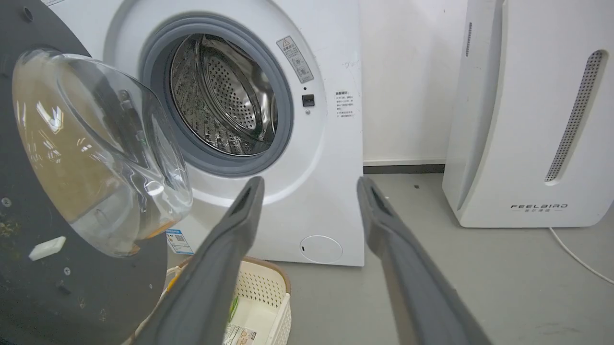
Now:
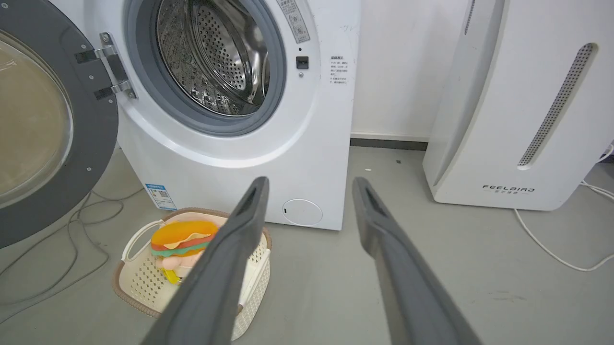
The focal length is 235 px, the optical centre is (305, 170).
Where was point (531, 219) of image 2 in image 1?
[570, 237]
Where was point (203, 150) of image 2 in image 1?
[217, 192]
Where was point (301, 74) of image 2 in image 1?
[308, 112]
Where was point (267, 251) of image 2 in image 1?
[287, 295]
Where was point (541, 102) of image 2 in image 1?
[558, 114]
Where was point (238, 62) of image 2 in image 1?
[247, 104]
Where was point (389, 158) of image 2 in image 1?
[406, 184]
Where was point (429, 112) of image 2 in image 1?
[440, 134]
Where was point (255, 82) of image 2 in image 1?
[265, 121]
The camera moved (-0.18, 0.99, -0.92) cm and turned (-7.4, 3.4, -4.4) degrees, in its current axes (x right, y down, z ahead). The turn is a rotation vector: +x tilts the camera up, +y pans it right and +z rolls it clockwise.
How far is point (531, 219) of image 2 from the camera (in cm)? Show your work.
Match in image 1: (570, 237)
Lens distortion: too large to triangulate
Estimated depth ≈ 70.6 cm
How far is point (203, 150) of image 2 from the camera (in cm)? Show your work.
Match in image 1: (217, 192)
Lens distortion: small
Without the rotation = (217, 192) rotated by (7.4, -3.4, 4.4) degrees = (201, 154)
Shift in y = 154 - 150 = 4 px, too small to triangulate
Estimated depth ≈ 60.5 cm
